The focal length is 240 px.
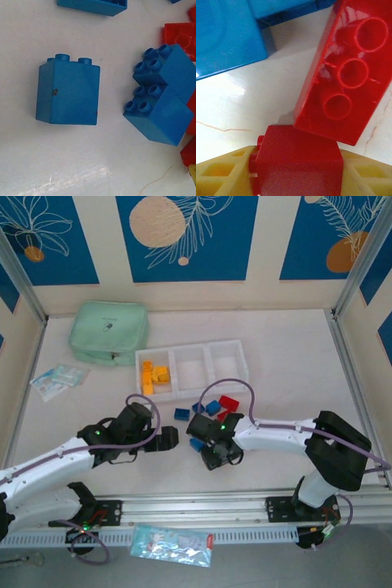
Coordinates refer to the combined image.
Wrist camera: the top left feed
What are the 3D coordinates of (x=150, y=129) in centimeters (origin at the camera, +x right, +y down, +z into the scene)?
(4.1, 2.5, 18.8)

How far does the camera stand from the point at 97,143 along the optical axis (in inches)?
7.40

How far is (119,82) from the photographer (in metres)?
0.199

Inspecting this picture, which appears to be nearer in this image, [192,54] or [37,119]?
[37,119]

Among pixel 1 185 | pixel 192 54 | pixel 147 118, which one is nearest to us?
pixel 1 185

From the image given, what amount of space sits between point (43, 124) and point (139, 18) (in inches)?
4.86

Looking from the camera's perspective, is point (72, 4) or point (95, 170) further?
point (95, 170)

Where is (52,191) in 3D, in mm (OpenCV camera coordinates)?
(-33, 68, 168)

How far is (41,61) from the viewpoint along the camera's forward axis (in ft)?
0.541

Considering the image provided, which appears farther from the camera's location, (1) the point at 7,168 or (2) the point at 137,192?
(2) the point at 137,192

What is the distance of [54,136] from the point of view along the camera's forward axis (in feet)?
0.557

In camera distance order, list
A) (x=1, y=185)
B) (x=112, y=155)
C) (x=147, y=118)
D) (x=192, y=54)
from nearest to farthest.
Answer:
(x=1, y=185) < (x=147, y=118) < (x=112, y=155) < (x=192, y=54)

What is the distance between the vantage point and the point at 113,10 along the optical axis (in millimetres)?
177

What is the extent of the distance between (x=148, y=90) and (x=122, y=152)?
0.057 meters

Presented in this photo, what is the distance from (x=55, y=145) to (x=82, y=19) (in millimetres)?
98

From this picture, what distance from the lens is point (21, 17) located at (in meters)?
0.158

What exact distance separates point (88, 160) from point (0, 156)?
2.64 inches

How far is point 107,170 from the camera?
193 mm

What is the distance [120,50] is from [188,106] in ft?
0.268

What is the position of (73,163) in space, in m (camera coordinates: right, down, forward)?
(-0.019, 0.050, 0.177)

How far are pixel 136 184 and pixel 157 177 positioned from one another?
2.5cm

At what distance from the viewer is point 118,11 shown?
17.9 centimetres

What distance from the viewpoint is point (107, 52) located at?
0.193 m
